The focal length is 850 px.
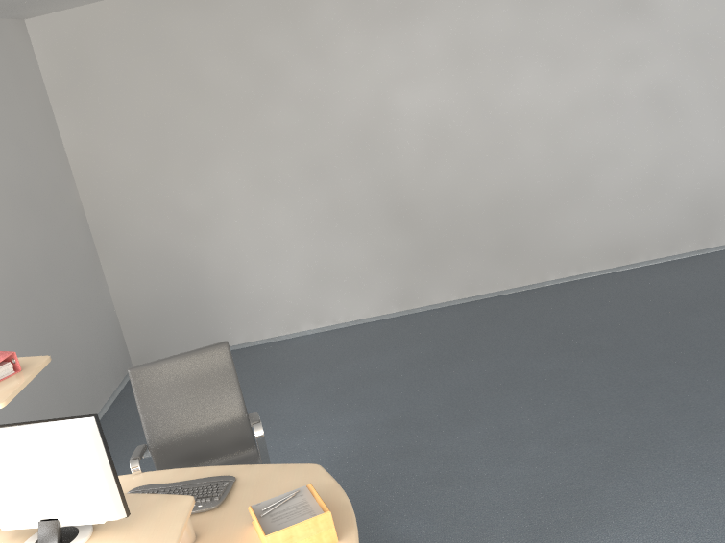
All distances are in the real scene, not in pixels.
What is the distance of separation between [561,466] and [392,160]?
3273mm

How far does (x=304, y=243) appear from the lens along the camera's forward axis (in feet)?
23.2

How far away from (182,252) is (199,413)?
10.9 ft

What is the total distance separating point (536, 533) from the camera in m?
3.82

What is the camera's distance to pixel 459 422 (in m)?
5.05

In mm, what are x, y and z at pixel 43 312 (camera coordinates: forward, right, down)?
(5895, -2220, 284)

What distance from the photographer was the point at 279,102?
678cm

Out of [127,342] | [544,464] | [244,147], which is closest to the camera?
[544,464]

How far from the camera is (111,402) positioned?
668 centimetres

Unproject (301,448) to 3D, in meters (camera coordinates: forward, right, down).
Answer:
(5.18, -0.38, 1.08)

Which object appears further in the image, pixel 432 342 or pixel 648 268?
pixel 648 268

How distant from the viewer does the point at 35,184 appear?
20.3ft

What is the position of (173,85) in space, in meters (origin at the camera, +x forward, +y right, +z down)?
(6.75, -1.50, -1.47)

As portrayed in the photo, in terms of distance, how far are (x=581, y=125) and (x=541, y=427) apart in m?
2.96

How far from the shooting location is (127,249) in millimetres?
7113

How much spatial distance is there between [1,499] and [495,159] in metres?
4.92

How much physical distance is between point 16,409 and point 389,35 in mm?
3833

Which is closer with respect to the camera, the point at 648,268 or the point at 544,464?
the point at 544,464

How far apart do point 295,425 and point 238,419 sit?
5.07ft

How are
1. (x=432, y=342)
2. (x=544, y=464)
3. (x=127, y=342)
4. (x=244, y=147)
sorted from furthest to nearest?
(x=127, y=342) → (x=244, y=147) → (x=432, y=342) → (x=544, y=464)

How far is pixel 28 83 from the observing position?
254 inches

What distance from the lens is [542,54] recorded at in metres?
6.66

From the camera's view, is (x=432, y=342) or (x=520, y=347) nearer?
(x=520, y=347)
